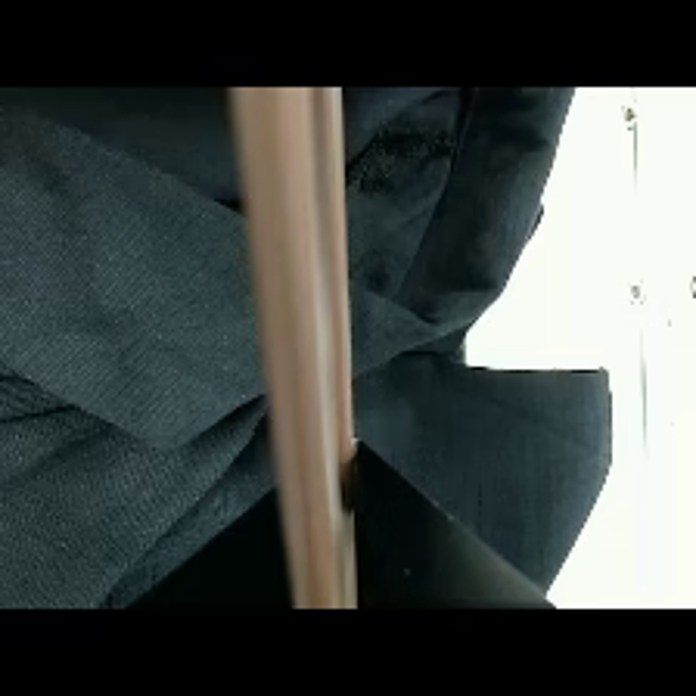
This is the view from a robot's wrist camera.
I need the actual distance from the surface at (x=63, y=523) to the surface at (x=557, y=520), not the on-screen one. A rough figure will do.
6 in

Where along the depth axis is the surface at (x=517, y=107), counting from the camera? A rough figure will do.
9 in

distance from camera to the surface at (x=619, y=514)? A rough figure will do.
12 in

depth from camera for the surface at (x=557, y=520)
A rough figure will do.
10 in

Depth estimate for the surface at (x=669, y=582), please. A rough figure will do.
13 in

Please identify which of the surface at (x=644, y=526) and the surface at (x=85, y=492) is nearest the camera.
the surface at (x=85, y=492)

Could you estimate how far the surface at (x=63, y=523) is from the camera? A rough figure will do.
7 in

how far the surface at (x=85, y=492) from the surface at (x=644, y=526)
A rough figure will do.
9 in

